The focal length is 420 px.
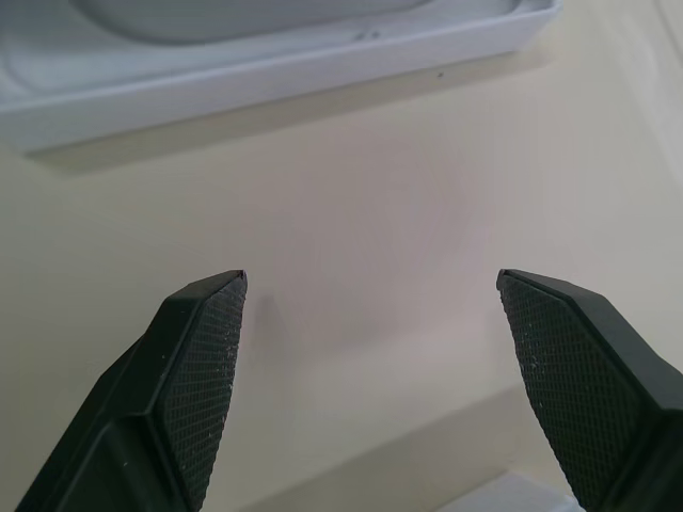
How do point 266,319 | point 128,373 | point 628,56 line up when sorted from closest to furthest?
1. point 128,373
2. point 266,319
3. point 628,56

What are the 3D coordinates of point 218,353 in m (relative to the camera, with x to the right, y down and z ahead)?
(-0.022, 0.019, 0.079)

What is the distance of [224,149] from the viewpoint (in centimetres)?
13.1

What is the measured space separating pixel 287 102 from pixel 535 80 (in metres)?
0.104

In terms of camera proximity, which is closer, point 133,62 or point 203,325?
point 203,325

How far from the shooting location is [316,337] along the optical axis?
120 mm

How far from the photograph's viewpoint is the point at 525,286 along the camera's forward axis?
8.8 cm

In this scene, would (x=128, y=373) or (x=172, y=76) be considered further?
(x=172, y=76)

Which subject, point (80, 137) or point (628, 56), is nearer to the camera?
point (80, 137)

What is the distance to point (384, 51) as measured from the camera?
146 mm

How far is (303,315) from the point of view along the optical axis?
121 mm

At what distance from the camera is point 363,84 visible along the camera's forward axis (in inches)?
5.87

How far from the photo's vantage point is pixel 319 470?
112 millimetres

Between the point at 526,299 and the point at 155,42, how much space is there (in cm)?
12.9

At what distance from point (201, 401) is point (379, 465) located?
7.0 centimetres

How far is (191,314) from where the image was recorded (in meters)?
0.071

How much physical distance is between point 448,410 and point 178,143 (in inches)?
4.50

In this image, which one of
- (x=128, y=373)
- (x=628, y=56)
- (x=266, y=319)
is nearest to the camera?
(x=128, y=373)

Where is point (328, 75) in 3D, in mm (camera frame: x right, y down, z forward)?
(-3, -61, 142)

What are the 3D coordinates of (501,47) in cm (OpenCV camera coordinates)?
(6.5, -8.2, 16.5)

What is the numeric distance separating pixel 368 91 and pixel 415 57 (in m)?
0.023

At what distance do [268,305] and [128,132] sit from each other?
2.63 inches

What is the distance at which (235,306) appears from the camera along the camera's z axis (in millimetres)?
93
